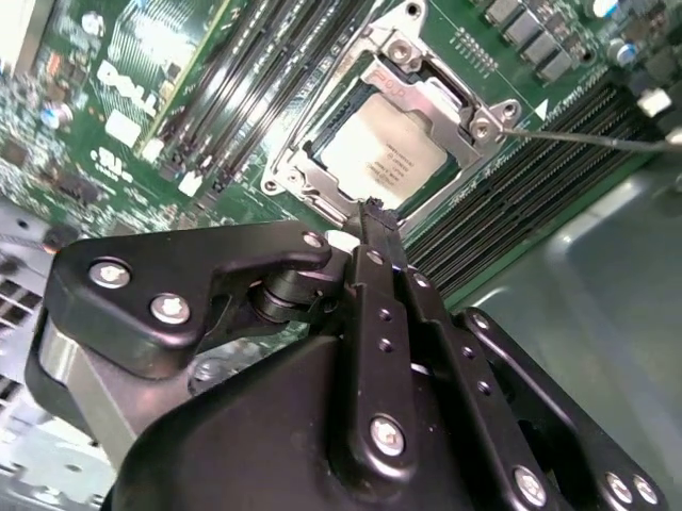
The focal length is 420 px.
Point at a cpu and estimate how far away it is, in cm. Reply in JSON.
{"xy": [386, 160], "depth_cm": 18.1}
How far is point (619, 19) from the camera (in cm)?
15.3
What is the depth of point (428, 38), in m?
0.160
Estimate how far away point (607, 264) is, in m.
0.176
